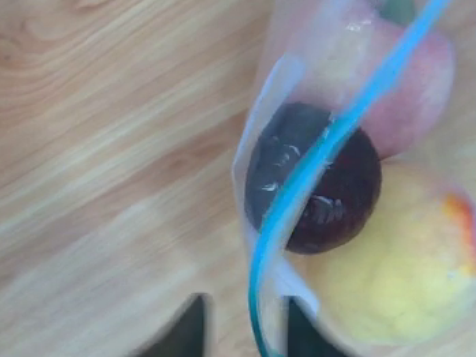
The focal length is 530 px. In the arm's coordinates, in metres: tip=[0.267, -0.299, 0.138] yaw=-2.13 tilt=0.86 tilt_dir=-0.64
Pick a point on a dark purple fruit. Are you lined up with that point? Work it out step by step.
Dark purple fruit: pixel (344, 196)
Where the gripper would land if lowered straight down: (223, 275)
Error right in the image ≈ 0.035 m
Error up in the image ≈ 0.034 m
Image right, in the arm's axes = (cos(yaw), sin(yaw)) = (cos(-2.13), sin(-2.13)) = (-0.531, -0.848)
Image up, in the arm's axes = (-sin(yaw), cos(yaw)) = (0.848, -0.531)
Move = error right × image right + error up × image up = 0.035 × (-0.531, -0.848) + 0.034 × (0.848, -0.531) = (0.010, -0.048) m
Goal = tip + move = (0.267, -0.299) + (0.010, -0.048) = (0.277, -0.347) m
Distance to move = √(0.010² + (-0.048)²) = 0.049 m
Lined up (within 0.02 m)? 0.049 ≥ 0.02, so no
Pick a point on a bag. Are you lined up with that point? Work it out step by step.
Bag: pixel (475, 119)
Where the gripper would land if lowered straight down: (223, 275)
Error right in the image ≈ 0.134 m
Error up in the image ≈ 0.083 m
Image right, in the arm's axes = (cos(yaw), sin(yaw)) = (cos(-2.13), sin(-2.13)) = (-0.531, -0.848)
Image up, in the arm's axes = (-sin(yaw), cos(yaw)) = (0.848, -0.531)
Move = error right × image right + error up × image up = 0.134 × (-0.531, -0.848) + 0.083 × (0.848, -0.531) = (-0.001, -0.158) m
Goal = tip + move = (0.267, -0.299) + (-0.001, -0.158) = (0.266, -0.457) m
Distance to move = √((-0.001)² + (-0.158)²) = 0.158 m
Lined up (within 0.02 m)? 0.158 ≥ 0.02, so no
